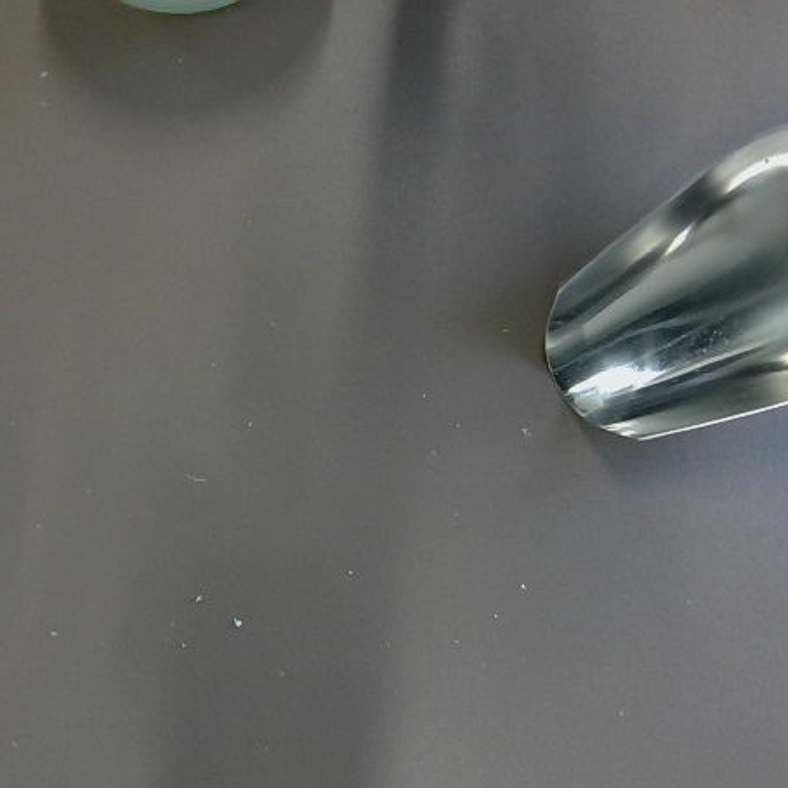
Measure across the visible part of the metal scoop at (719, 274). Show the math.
Actual span: about 9.5 cm
Edge pixels: (695, 180), (756, 412)
Apparent span = sqrt((756 - 695)^2 + (412 - 180)^2) = 240 px
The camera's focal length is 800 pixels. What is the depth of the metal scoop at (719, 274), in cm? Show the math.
Distance = focal length * actual span / apparent span = 800 * 9.5 / 240 = 31.7 cm
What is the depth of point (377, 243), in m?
0.346
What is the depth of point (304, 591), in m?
0.334
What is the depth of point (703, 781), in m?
0.312
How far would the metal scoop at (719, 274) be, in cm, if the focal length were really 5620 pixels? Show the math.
Distance = focal length * actual span / apparent span = 5620 * 9.5 / 240 = 222.5 cm
